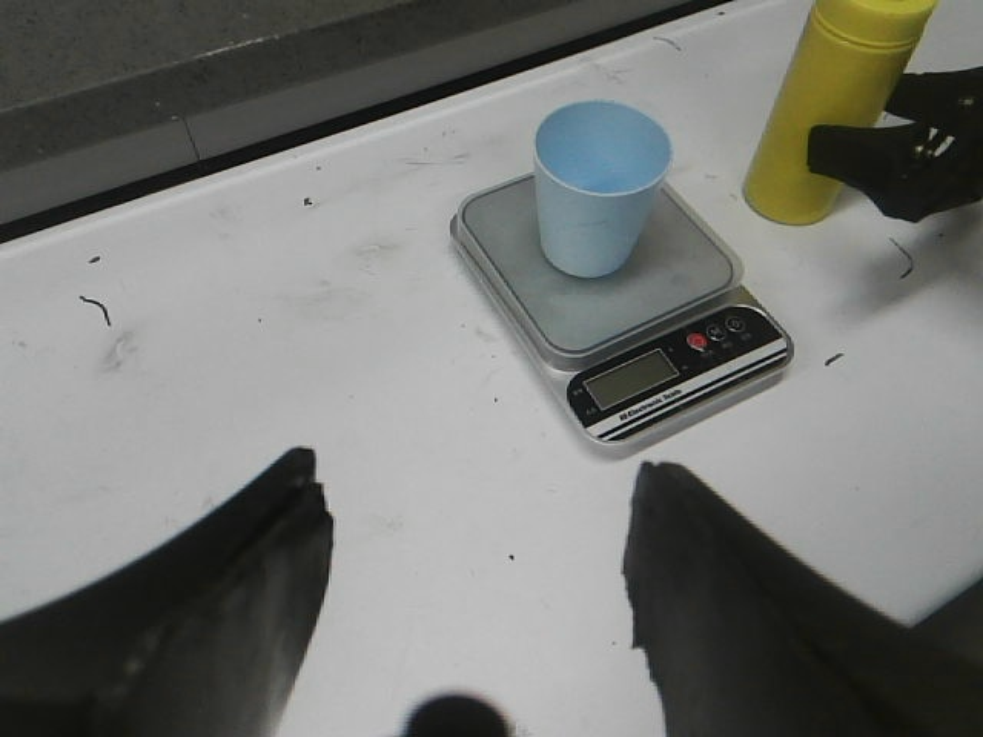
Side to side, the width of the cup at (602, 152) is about 6.6 centimetres.
